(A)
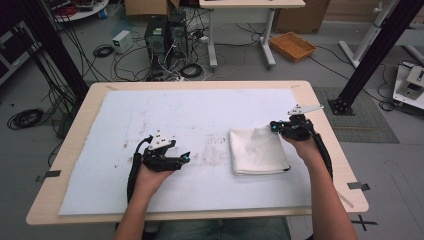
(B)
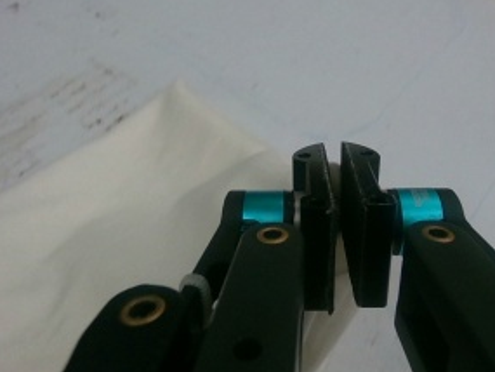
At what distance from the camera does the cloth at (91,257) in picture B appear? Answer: Roughly 0.183 meters.
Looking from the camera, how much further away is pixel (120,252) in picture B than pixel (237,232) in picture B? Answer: Roughly 0.097 meters.
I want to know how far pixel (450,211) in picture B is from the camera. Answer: Roughly 0.078 meters.
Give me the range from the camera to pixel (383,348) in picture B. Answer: Roughly 0.144 meters.
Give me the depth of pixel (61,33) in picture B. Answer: Roughly 0.298 meters.
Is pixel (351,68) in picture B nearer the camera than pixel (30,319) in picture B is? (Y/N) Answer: N.
